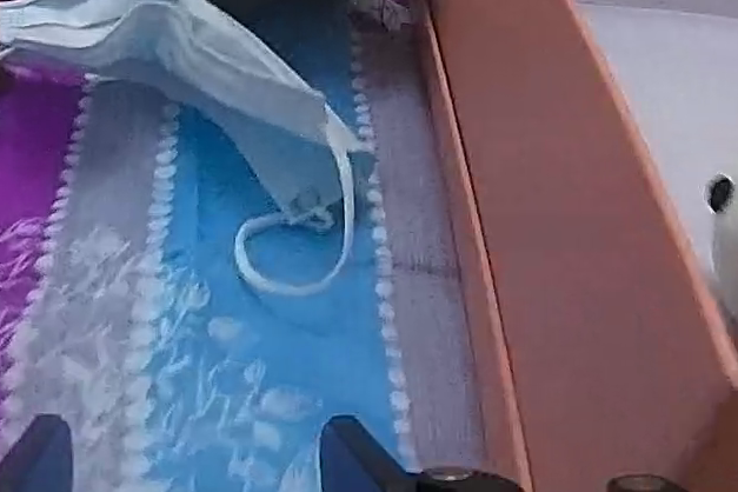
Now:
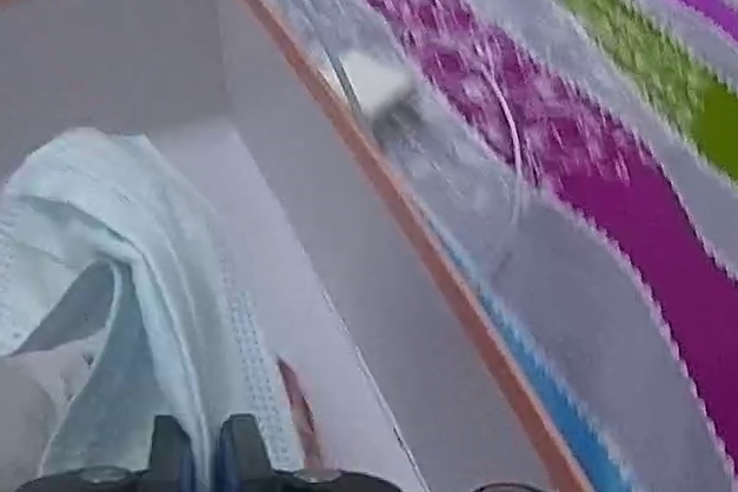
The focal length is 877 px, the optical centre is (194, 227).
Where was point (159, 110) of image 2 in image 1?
out of view
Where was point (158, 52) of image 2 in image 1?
out of view
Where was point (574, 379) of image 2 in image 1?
out of view
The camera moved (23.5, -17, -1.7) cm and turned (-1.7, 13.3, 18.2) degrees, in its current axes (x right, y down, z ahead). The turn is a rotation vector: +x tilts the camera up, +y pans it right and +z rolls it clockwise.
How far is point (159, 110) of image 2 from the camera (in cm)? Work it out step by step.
Match in image 1: out of view, so can't triangulate
Depth by eye: about 46.1 cm
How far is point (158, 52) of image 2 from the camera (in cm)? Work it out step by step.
Match in image 1: out of view, so can't triangulate
Depth by eye: about 43.7 cm
